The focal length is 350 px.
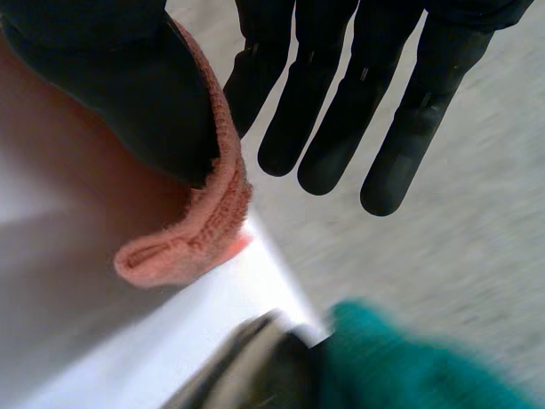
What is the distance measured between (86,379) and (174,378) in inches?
3.07

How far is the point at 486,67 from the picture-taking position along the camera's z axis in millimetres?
476

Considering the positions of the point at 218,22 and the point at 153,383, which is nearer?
the point at 153,383

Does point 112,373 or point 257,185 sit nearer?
point 112,373

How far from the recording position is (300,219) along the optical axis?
548mm

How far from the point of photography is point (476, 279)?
0.51 m

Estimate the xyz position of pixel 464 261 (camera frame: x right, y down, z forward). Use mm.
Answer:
(283, 85, 513)

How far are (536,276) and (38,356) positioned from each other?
59.4 centimetres

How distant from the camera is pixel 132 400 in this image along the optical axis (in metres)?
0.23

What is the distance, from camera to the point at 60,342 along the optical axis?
0.20 m

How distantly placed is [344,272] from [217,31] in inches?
16.54

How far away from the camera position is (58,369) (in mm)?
194

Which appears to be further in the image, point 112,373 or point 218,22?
point 218,22

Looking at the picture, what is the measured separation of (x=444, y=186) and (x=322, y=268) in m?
0.22

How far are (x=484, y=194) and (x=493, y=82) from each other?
15.5 centimetres

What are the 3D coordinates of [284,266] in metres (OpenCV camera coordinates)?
(0.019, 0.099, 0.563)

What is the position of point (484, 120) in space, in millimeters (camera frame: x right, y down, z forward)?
(297, -118, 485)

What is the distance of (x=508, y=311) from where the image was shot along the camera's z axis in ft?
1.68

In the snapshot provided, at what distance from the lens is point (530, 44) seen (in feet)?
1.52

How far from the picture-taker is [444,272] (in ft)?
1.71

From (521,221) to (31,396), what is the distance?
1.891 feet
